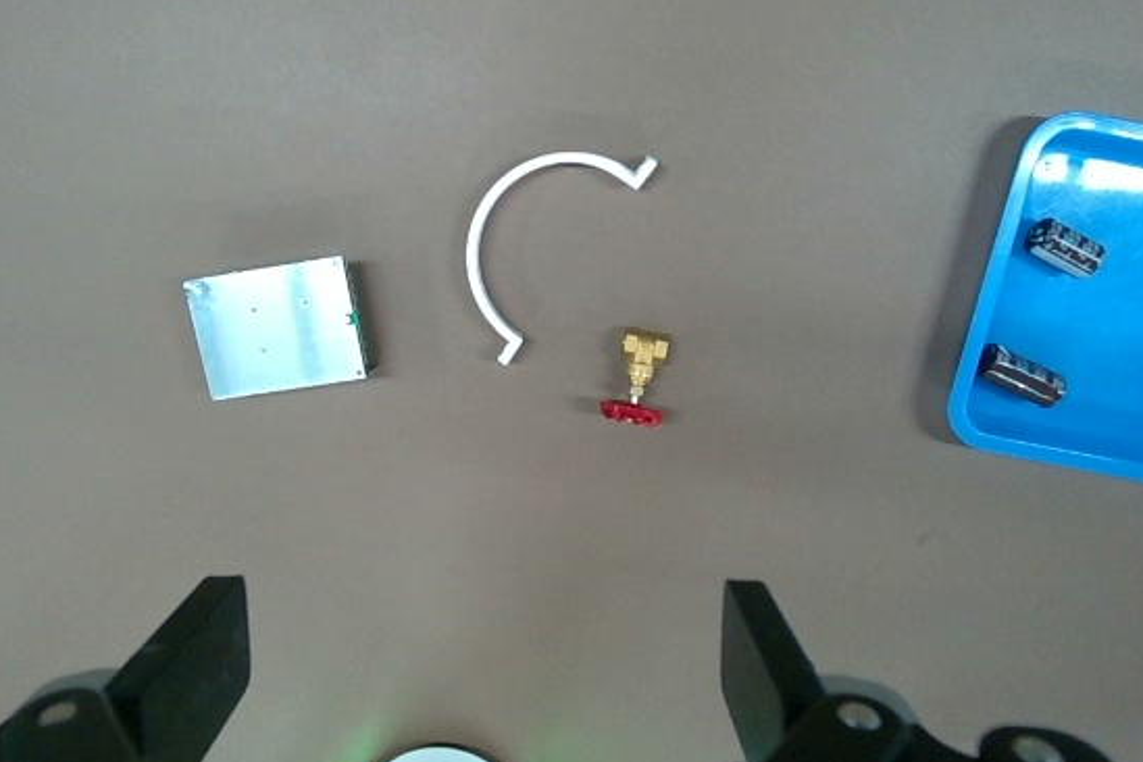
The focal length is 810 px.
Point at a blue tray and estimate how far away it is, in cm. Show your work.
Pixel: (1114, 329)
Edges: (1067, 464), (1134, 122)
Size in the image = √((1134 − 1067)² + (464 − 122)²) = 349 px
True size ≈ 26.3 cm
Depth = focal length × true size / size in the image = 810 × 26.3 / 349 = 61.0 cm
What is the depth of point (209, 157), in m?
0.648
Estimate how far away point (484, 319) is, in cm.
66.3
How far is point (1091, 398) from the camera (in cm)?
65.1
